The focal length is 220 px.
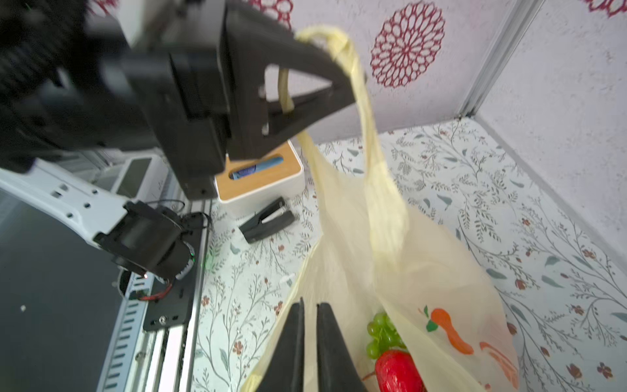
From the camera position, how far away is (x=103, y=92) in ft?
0.315

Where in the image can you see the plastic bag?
[400, 271]

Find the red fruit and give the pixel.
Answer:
(396, 373)

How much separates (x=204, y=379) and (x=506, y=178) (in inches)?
26.66

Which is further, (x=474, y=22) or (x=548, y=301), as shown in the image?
(x=474, y=22)

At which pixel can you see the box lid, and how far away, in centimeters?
[261,172], 44.9 centimeters

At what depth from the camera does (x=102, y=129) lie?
0.339 feet

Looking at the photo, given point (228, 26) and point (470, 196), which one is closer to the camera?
point (228, 26)

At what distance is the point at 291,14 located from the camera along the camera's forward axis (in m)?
0.416

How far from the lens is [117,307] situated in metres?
0.375

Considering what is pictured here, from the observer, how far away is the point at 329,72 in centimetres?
10.8

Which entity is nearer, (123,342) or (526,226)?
(123,342)

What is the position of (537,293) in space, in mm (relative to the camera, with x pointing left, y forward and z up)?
(-369, 356, -154)

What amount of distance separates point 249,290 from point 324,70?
1.198 ft

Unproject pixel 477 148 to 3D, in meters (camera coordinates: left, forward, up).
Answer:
(-0.412, 0.541, 0.099)

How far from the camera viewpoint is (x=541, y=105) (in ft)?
1.572

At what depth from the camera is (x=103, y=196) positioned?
0.960ft

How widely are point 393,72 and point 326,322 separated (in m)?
0.581

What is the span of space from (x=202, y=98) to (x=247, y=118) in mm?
23

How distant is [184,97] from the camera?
0.088 m
